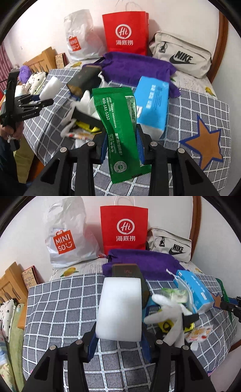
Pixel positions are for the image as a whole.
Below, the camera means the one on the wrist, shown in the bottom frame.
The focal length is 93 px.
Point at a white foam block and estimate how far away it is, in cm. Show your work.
Location: (120, 307)
Endpoints: (98, 307), (141, 310)
Size in the image = √((141 − 98)² + (310 − 307)²) = 43 px
True size ≈ 4.8 cm
Depth = focal length × true size / size in the image = 93 × 4.8 / 43 = 10.4 cm
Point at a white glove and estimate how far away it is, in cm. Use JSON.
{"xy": [170, 315], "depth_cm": 14.7}
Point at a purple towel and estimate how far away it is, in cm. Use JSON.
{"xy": [150, 264], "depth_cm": 37.9}
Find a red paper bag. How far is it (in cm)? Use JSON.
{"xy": [124, 227], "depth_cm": 34.0}
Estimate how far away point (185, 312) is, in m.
0.149
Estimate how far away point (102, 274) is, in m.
0.300
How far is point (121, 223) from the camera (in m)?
0.320
